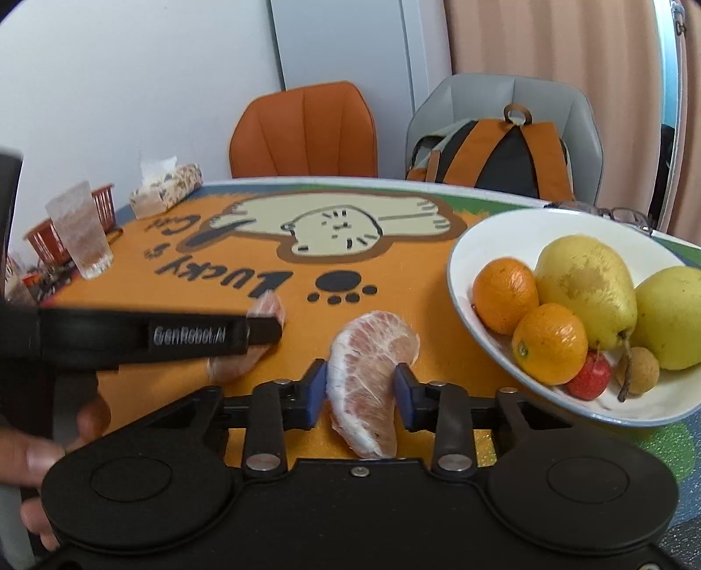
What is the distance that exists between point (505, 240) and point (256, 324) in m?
0.185

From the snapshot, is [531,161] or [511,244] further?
[531,161]

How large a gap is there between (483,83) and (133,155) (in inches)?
35.86

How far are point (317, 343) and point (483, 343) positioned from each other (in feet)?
0.362

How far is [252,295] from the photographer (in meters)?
0.262

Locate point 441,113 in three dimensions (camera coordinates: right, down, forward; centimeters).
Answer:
(19.5, -42.6, 68.8)

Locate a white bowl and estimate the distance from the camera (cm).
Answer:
[517,232], 23.3 cm

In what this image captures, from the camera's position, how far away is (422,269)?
0.263m

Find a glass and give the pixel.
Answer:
(81, 229)

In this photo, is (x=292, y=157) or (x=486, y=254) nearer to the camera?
(x=486, y=254)

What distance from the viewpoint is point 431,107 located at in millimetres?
695

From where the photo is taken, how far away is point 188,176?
0.545 metres

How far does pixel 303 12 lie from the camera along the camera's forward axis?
31.40 inches

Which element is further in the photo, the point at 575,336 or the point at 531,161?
the point at 531,161

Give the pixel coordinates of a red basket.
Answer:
(44, 238)

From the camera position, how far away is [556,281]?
15.2 cm

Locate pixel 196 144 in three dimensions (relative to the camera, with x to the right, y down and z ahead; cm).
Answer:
(-49.0, -43.4, 81.8)

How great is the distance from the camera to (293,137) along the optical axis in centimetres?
96.1

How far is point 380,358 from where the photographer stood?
0.467 ft

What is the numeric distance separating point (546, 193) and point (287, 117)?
818 mm
